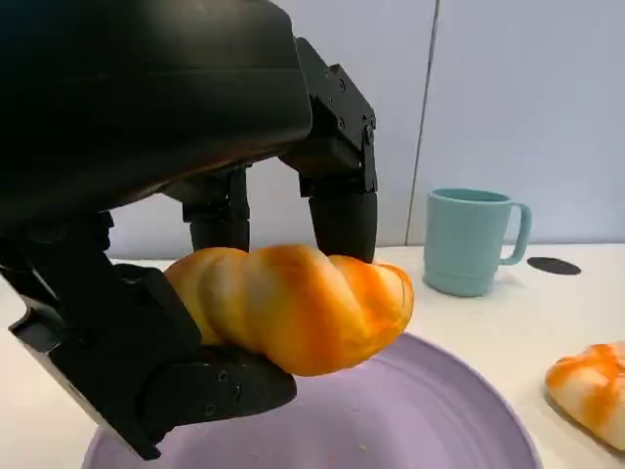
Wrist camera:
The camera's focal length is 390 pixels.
| distance camera to pixel (601,106) | 45.9 centimeters |
| how much farther pixel (551,174) is than pixel (346,399) | 26.7 centimeters |
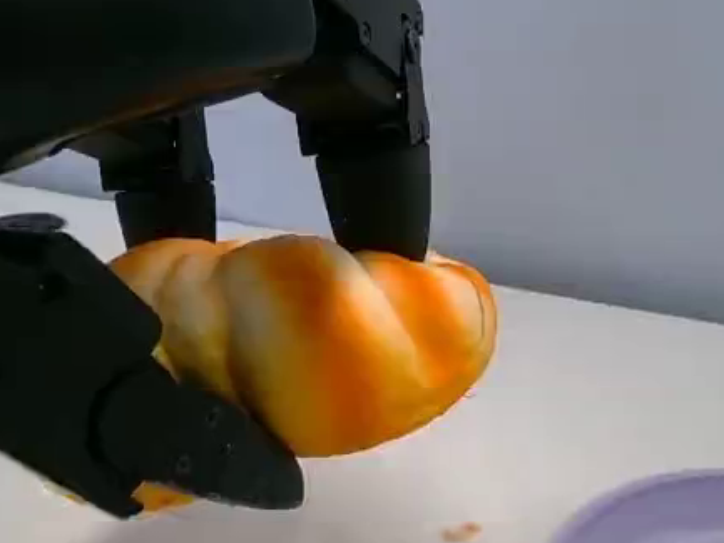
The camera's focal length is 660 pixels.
| distance camera to pixel (360,465) | 24.7 centimeters |
| how much farther pixel (540,84) is than pixel (594,436) | 11.3 centimeters |
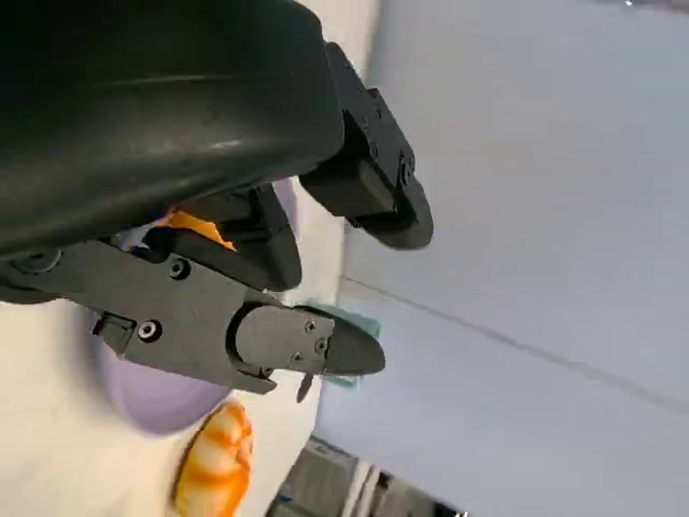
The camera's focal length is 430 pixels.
| distance camera to pixel (559,246) | 48.4 centimeters |
| how much farther pixel (520,467) is than pixel (155,461) | 31.4 centimeters |
